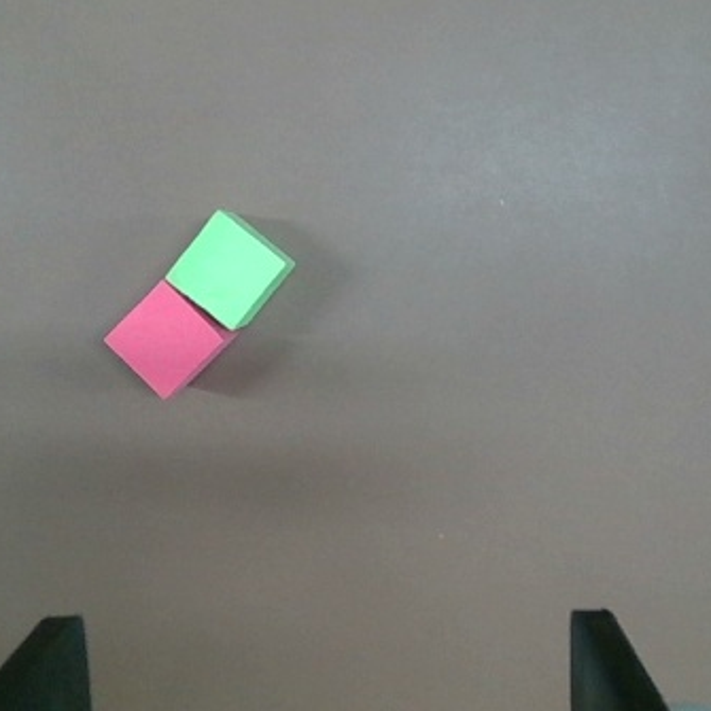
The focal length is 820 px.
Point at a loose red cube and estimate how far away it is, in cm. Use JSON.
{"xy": [168, 340], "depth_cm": 55.7}
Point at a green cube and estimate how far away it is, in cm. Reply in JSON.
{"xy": [232, 268], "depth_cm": 55.1}
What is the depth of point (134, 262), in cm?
61.4
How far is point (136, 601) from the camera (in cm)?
64.3
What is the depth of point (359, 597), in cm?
63.8
